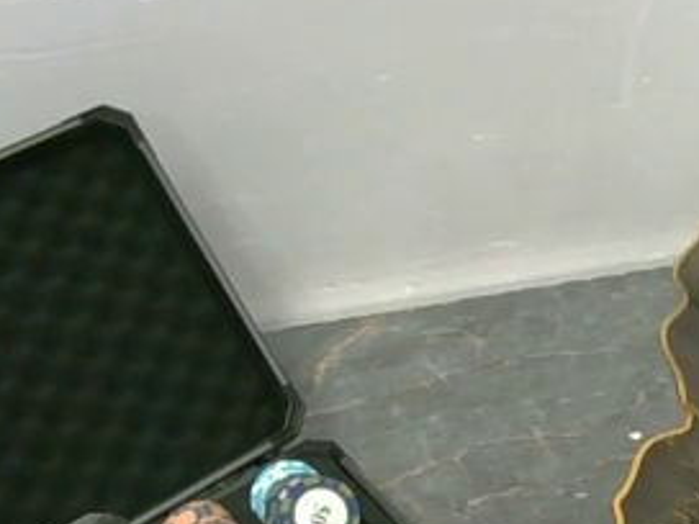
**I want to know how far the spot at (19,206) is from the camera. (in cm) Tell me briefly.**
The depth of the spot at (19,206) is 61.4 centimetres.

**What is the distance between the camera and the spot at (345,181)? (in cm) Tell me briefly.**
In camera coordinates, the spot at (345,181) has a depth of 73.4 centimetres.

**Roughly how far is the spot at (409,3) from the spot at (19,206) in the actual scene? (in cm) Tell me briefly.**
Measured in 3D, the distance from the spot at (409,3) to the spot at (19,206) is 24.8 centimetres.

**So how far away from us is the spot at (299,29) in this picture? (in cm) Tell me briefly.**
From the lens, the spot at (299,29) is about 67.6 centimetres away.

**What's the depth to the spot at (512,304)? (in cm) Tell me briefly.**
The spot at (512,304) has a depth from the camera of 73.8 centimetres.

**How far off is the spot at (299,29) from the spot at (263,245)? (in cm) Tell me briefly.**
Measured in 3D, the distance from the spot at (263,245) to the spot at (299,29) is 15.2 centimetres.

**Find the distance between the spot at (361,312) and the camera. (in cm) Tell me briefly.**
Relative to the camera, the spot at (361,312) sits at a depth of 75.9 centimetres.

